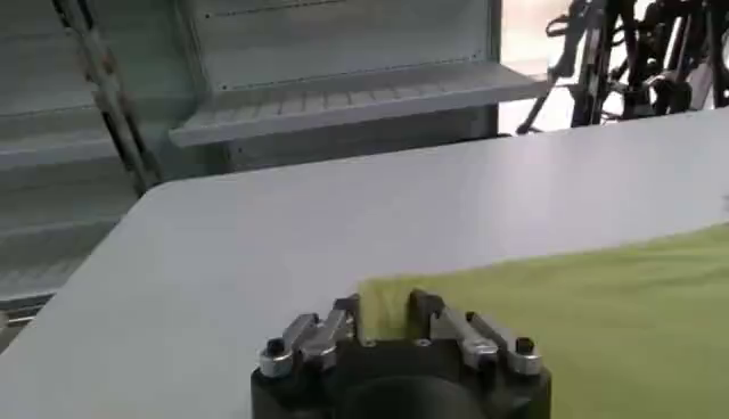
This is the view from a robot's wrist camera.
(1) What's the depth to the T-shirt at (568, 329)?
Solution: I'd say 20.1 centimeters.
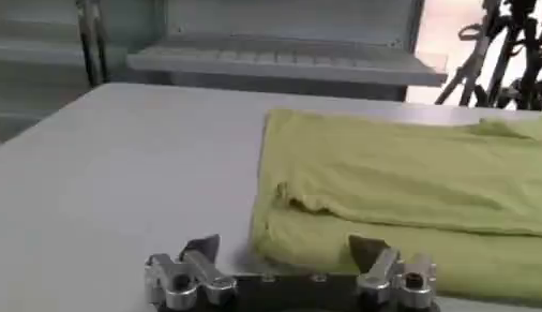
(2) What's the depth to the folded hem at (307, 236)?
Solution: I'd say 24.9 centimeters.
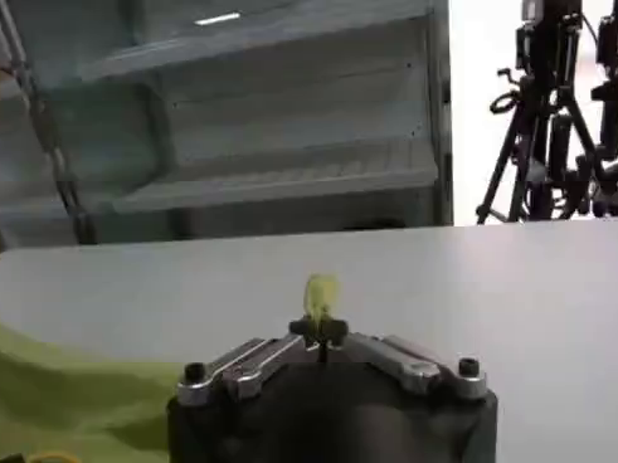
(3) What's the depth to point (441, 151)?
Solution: I'd say 84.0 centimeters.
